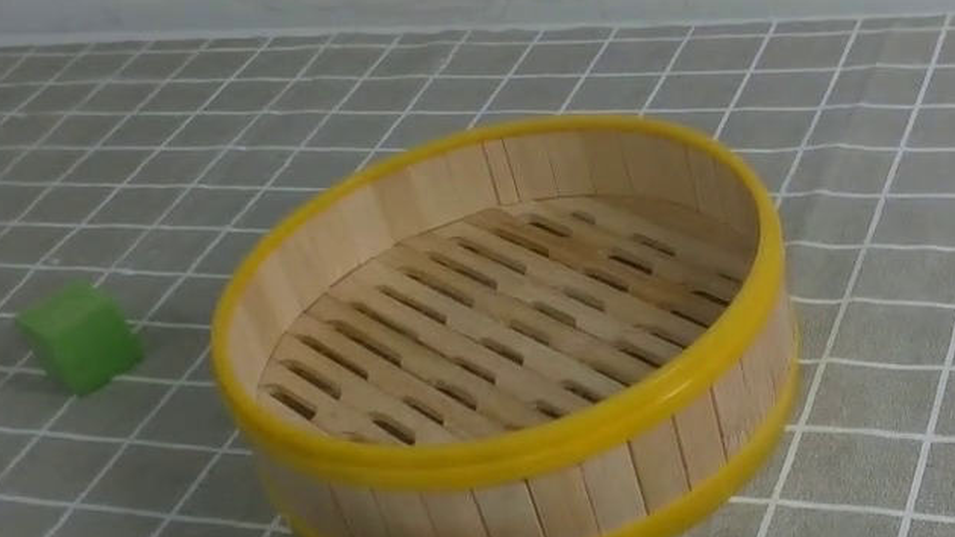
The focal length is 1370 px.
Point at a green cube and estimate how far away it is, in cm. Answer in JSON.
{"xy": [75, 326], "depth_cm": 63.2}
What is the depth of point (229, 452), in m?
0.596
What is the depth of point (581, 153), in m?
0.611
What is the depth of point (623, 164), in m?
0.607
